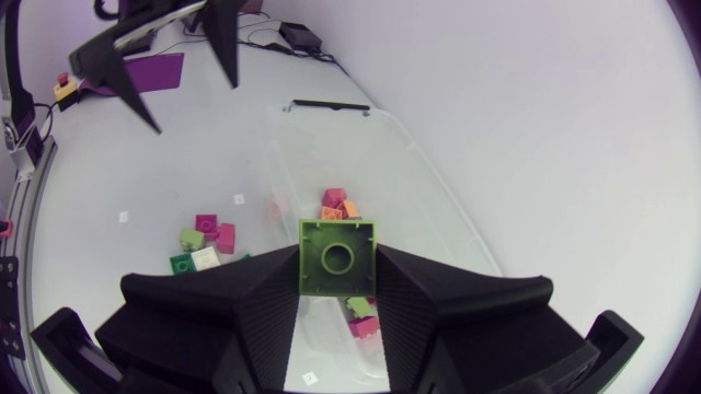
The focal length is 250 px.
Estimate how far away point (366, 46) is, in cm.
75.0
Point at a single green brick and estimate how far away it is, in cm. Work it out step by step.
Pixel: (336, 254)
Endpoints: (337, 220), (337, 297)
Size in the image = 297 - 220 = 77 px
Real size: about 3.2 cm
Distance from the camera = focal length * real size / size in the image = 250 * 3.2 / 77 = 10.4 cm
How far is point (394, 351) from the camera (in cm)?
6.5
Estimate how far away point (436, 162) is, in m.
0.607
